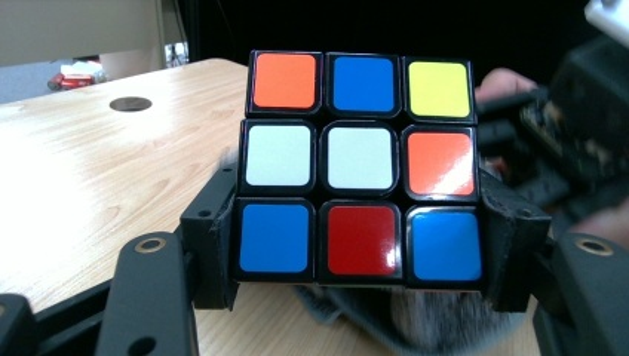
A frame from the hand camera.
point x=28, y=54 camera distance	127.9 cm.
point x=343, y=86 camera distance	8.5 cm.
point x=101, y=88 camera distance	43.9 cm.
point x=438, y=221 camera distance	8.0 cm.
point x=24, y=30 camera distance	123.6 cm.
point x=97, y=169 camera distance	29.6 cm.
